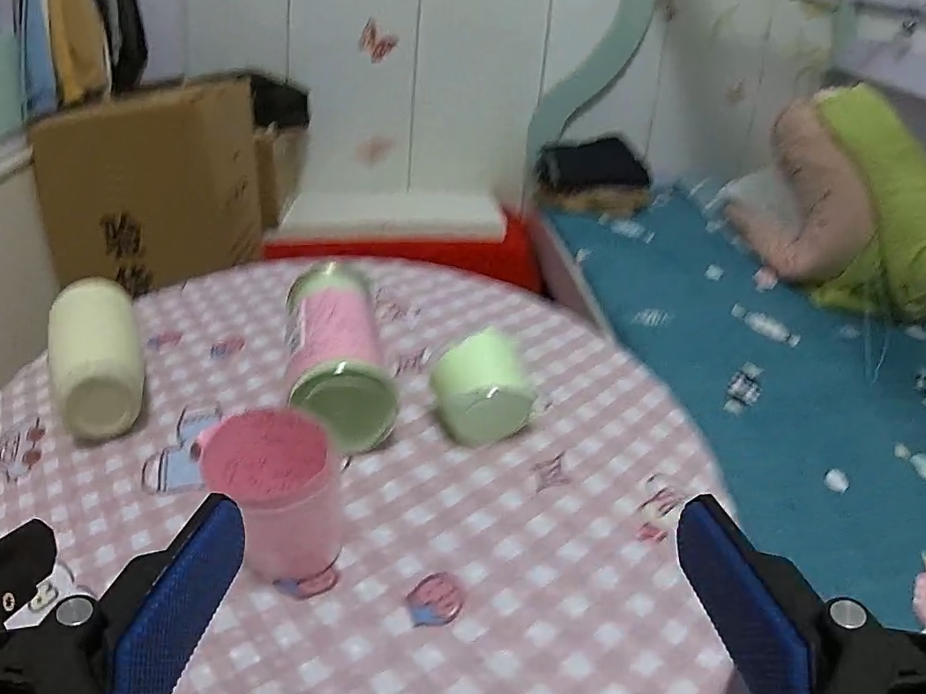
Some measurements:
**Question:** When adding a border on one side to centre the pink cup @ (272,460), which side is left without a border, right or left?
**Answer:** right

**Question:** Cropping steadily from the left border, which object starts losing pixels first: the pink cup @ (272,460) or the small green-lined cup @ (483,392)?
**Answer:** the pink cup

